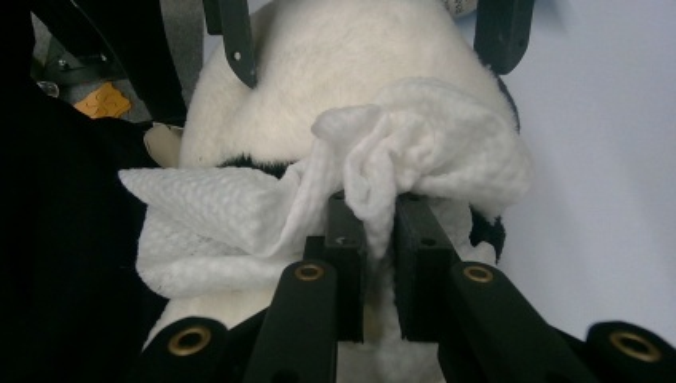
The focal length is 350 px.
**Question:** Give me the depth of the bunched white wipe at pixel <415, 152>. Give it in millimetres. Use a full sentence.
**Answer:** The distance between the lens and the bunched white wipe at pixel <415, 152> is 92 millimetres.

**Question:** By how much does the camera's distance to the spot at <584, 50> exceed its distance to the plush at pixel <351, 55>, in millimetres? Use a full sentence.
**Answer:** The offset in depth of the spot at <584, 50> relative to the plush at pixel <351, 55> is 131 millimetres.

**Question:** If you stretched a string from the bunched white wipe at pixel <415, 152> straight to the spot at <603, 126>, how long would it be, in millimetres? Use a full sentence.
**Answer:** Going straight from the bunched white wipe at pixel <415, 152> to the spot at <603, 126> covers 223 millimetres.

